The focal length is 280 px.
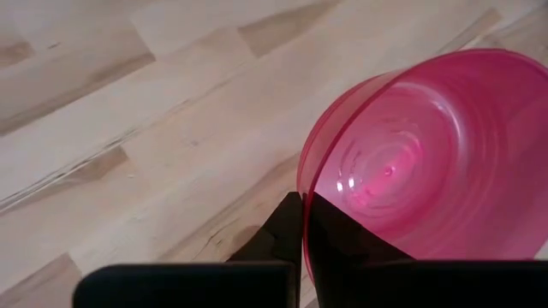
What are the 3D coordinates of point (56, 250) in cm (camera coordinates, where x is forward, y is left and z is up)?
(18.1, 14.3, -6.2)

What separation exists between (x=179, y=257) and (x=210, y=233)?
0.026 m

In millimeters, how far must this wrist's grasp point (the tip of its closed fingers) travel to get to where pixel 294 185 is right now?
119

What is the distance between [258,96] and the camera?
0.777ft

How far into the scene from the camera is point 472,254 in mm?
140

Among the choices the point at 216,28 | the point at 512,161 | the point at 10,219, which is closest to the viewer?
the point at 512,161

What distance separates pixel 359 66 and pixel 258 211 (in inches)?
6.59

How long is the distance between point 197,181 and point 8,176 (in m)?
0.121

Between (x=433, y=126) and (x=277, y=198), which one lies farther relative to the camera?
(x=277, y=198)

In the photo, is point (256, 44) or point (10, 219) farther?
point (256, 44)

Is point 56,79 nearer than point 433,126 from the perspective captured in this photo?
No

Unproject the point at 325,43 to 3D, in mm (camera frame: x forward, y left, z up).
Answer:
(264, -47, 106)

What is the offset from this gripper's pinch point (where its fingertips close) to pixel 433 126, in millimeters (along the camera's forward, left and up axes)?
(29, -67, 33)

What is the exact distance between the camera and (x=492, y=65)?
0.118 m

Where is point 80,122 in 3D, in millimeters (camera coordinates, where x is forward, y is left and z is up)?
(200, 141, 24)

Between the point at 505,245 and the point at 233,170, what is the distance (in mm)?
171

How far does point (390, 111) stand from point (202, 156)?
5.51 inches

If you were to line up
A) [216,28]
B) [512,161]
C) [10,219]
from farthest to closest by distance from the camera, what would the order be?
1. [216,28]
2. [10,219]
3. [512,161]

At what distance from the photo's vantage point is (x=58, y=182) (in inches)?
7.44

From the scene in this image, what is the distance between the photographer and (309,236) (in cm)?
8.9

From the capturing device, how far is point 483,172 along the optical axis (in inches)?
5.58

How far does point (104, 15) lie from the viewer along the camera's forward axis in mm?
220

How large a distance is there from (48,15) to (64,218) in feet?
0.504

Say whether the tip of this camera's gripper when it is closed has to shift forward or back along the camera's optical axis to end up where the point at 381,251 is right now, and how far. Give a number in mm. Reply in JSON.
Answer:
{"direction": "back", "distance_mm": 48}

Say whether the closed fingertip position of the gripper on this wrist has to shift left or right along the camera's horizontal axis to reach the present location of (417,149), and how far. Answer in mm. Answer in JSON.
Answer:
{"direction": "right", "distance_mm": 60}

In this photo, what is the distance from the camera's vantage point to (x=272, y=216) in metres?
0.082

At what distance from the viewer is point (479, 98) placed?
12.8 cm
